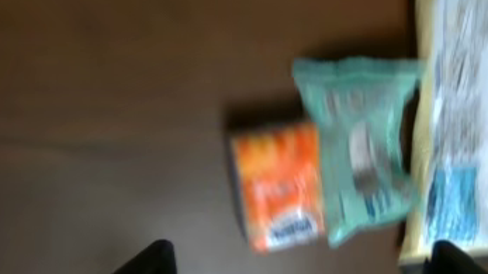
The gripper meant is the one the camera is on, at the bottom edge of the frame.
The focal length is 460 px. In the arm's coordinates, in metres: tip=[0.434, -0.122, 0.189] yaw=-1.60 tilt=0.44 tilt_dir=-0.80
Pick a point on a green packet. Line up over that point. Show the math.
Green packet: at (357, 90)
Where the gripper would land: (195, 114)
Offset right in the image ≈ 0.098 m
Offset up in the image ≈ 0.015 m
Image right, in the arm's axes = (cos(yaw), sin(yaw)) = (cos(-1.60), sin(-1.60)) = (-0.029, -1.000)
Image up, in the arm's axes = (-sin(yaw), cos(yaw)) = (1.000, -0.029)
Move = offset right * image right + offset up * image up = 0.098 * (-0.029, -1.000) + 0.015 * (1.000, -0.029) = (0.012, -0.098) m
Target = tip + move = (0.434, -0.122) + (0.012, -0.098) = (0.446, -0.220) m
Distance to move = sqrt(0.012^2 + (-0.098)^2) = 0.099 m
Lined up to begin with (within 0.02 m)? 0.099 >= 0.02, so no
